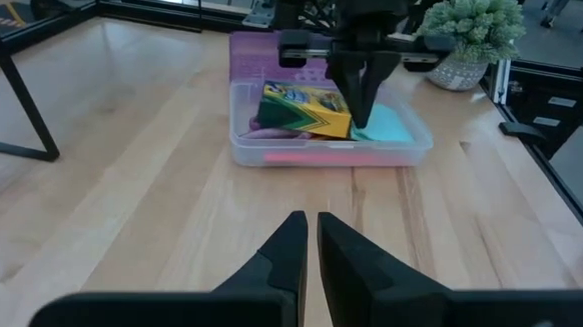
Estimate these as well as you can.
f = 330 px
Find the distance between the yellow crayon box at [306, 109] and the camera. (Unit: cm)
Maybe 34.4 centimetres.
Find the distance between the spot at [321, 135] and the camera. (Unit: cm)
Maybe 35.6 centimetres.
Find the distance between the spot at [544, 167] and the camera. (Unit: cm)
Maybe 39.5 centimetres.
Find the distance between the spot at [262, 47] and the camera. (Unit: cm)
Maybe 48.3 centimetres.
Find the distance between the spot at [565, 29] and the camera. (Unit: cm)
Maybe 377.3 centimetres.
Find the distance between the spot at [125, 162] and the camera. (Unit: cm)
Maybe 30.9 centimetres.
